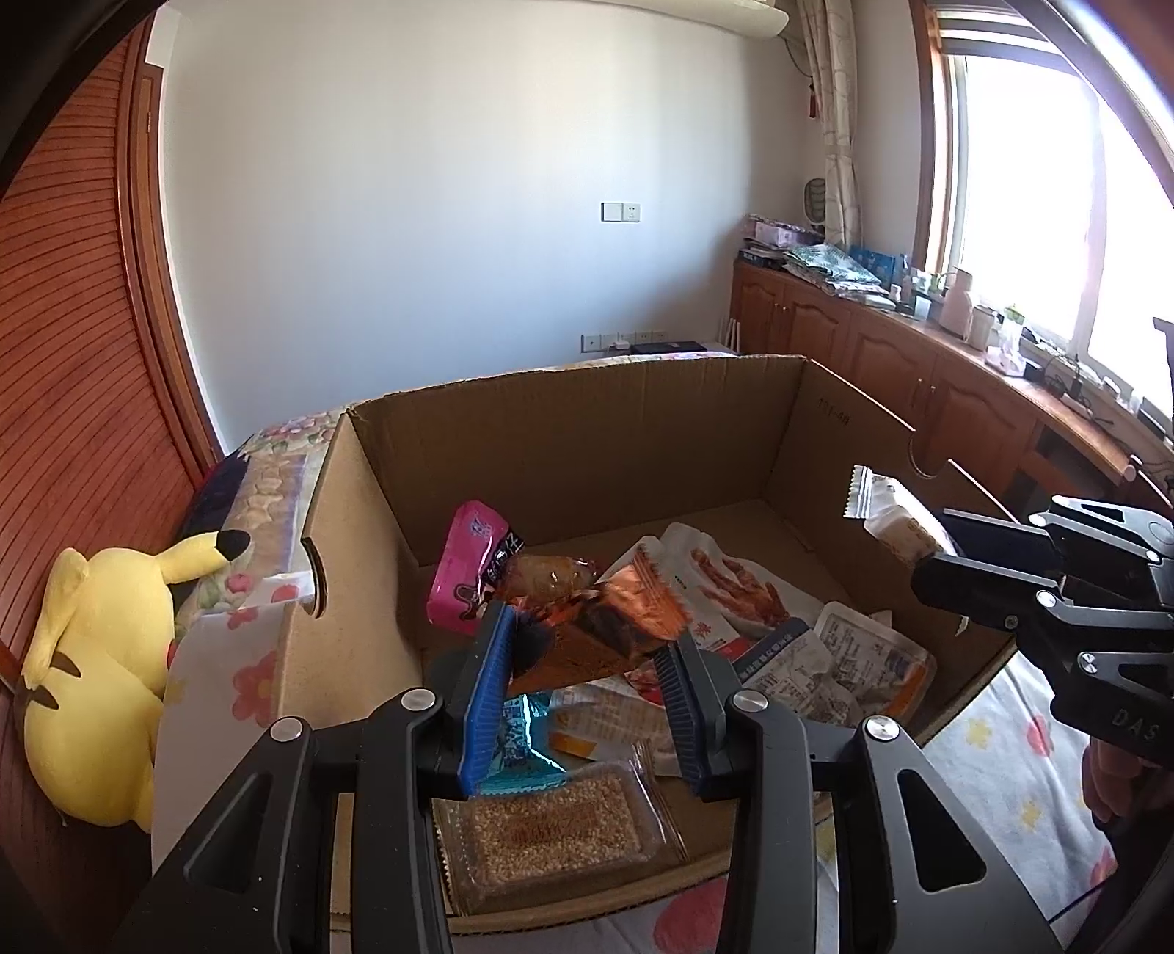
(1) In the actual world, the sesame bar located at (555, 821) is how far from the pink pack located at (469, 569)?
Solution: ~125 mm
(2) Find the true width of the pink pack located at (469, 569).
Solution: ~32 mm
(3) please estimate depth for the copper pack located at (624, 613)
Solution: ~102 mm
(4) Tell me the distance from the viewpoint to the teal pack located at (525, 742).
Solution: ~160 mm
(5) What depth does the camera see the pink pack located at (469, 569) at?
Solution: ~216 mm
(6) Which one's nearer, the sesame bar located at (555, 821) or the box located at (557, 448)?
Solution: the sesame bar
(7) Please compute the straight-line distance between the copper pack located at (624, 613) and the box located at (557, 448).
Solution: ~157 mm
